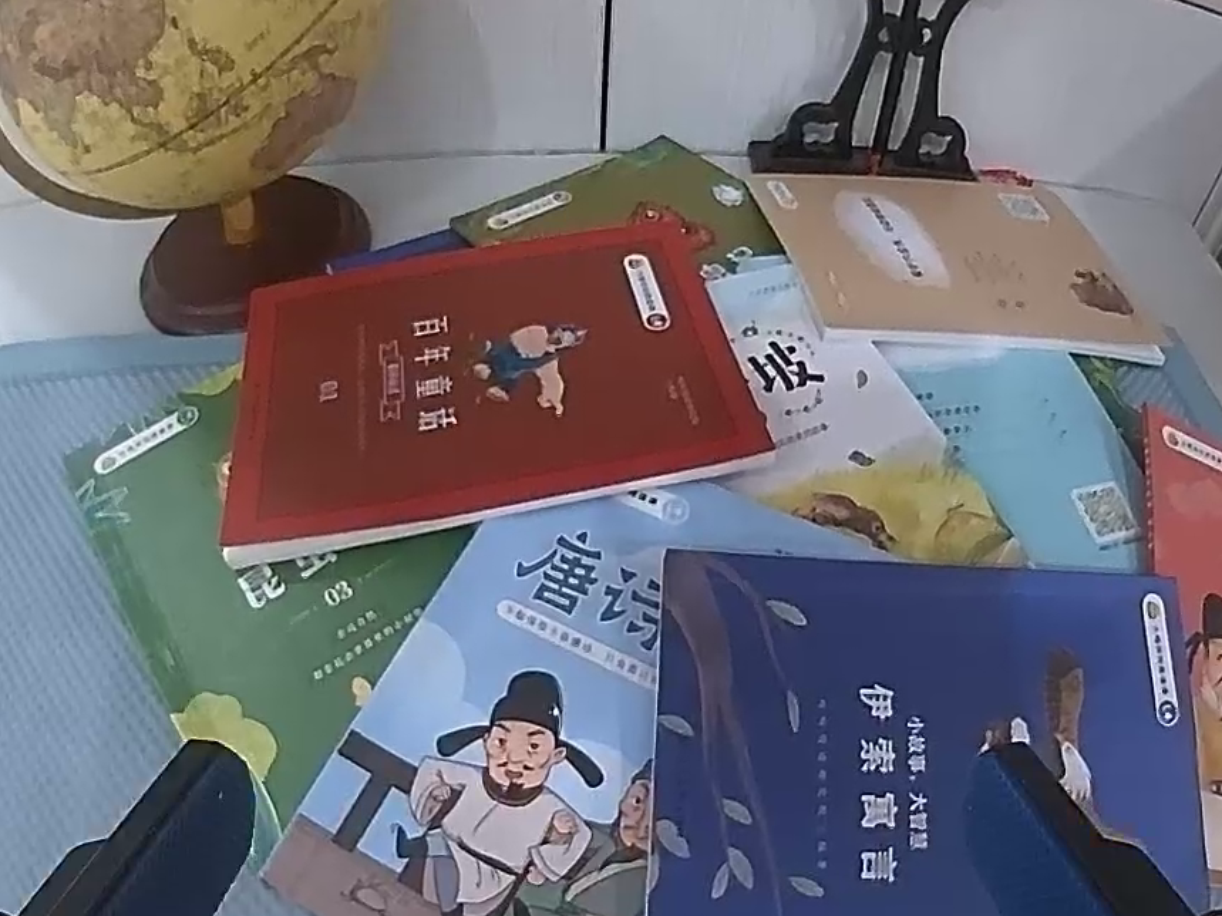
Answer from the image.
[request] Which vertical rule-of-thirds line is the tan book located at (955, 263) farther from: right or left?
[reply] Left
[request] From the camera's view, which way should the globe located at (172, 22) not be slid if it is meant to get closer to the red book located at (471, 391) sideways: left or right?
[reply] Left
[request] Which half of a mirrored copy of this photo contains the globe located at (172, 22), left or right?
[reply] Right
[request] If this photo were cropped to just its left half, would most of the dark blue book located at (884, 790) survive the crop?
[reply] No
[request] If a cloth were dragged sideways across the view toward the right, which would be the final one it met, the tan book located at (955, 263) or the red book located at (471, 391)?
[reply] The tan book
